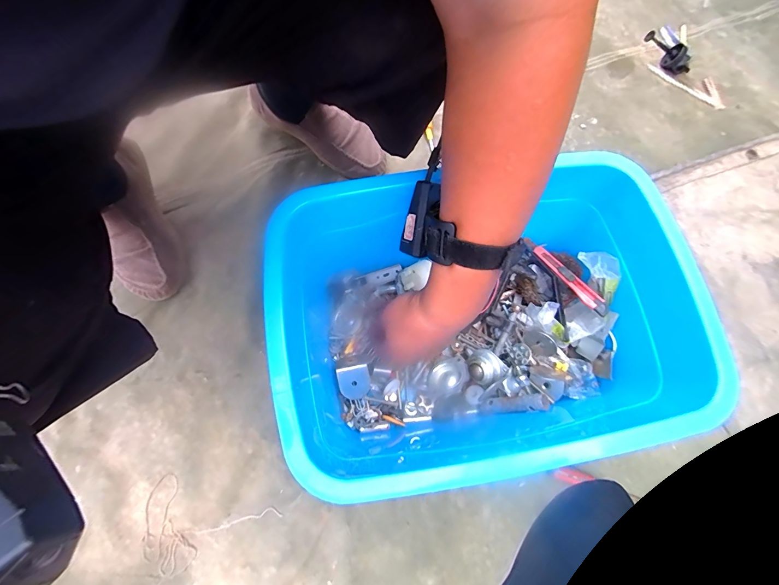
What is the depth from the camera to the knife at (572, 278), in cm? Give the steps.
Edge pixels: (534, 248), (606, 313)
Actual size parallel to the image plane: about 12.1 cm
Size in the image = sqrt((606 - 534)^2 + (313 - 248)^2) = 97 px
Focal length: about 340 px
Distance = focal length * actual size / size in the image = 340 * 12.1 / 97 = 42.4 cm
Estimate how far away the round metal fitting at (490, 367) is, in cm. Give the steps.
Edge pixels: (472, 352), (500, 380)
Actual size parallel to the image plane: about 5.3 cm
Size in the image = sqrt((500 - 472)^2 + (380 - 352)^2) = 40 px
Distance = focal length * actual size / size in the image = 340 * 5.3 / 40 = 45.0 cm
